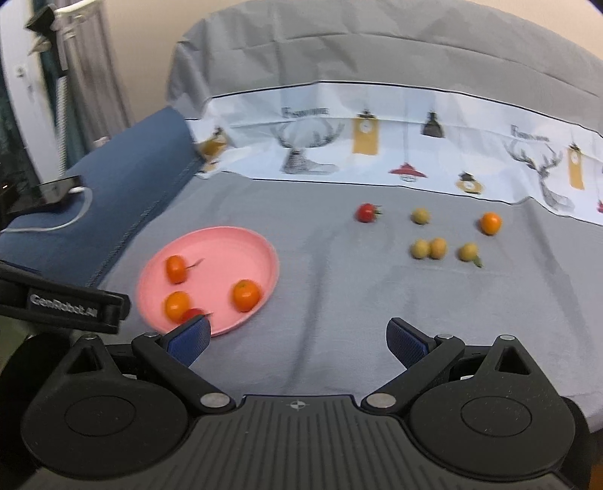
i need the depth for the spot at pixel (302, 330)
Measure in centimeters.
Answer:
31.6
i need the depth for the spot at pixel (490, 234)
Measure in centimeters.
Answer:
40.2
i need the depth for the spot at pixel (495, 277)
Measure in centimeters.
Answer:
33.8
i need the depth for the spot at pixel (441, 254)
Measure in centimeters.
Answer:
37.3
